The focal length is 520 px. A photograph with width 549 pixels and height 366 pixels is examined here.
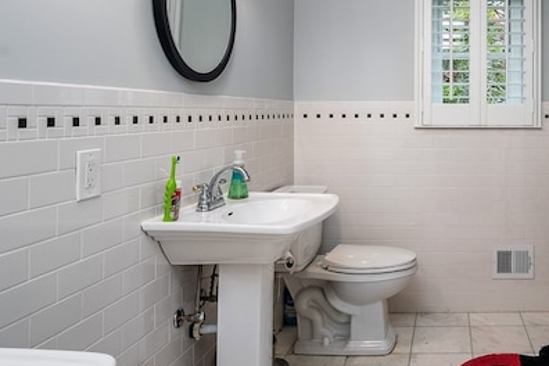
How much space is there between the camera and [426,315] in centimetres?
313

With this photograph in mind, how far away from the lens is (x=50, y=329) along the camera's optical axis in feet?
4.04

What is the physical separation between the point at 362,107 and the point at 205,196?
1.60m

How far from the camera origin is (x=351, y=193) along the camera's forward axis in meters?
3.20

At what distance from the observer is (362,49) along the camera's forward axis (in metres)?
3.14

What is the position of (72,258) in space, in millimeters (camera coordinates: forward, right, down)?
(1311, -482, 183)

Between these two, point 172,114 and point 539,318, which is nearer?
point 172,114

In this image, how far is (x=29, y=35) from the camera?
1.19 meters

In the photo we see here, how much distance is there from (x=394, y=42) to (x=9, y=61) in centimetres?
241

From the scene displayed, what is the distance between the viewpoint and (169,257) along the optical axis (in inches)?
68.0

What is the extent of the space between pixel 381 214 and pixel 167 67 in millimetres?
1844

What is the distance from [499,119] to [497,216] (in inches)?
23.1

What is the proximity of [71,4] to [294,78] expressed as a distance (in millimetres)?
2006

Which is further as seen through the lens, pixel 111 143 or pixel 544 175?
pixel 544 175

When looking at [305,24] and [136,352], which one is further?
[305,24]

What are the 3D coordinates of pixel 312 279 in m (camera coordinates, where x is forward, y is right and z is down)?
(2.69, 0.20, 0.50)

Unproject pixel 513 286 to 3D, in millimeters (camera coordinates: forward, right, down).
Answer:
(3070, 1471, 635)

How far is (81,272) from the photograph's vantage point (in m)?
1.34

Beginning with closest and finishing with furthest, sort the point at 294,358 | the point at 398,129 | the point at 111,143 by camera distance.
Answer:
the point at 111,143 < the point at 294,358 < the point at 398,129

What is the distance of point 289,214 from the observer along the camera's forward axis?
201 cm

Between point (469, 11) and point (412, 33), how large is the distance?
35 centimetres

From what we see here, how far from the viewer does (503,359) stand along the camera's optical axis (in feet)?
7.99

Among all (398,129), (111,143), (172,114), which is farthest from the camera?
(398,129)
